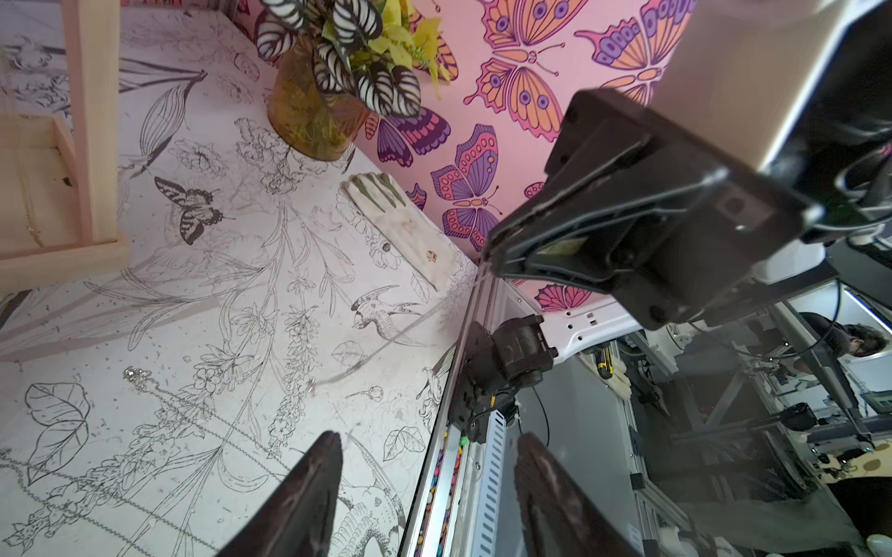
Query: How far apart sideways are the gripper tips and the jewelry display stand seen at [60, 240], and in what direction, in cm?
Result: Left: 33.9 centimeters
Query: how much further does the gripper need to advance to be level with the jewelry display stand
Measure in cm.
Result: 20.5 centimeters
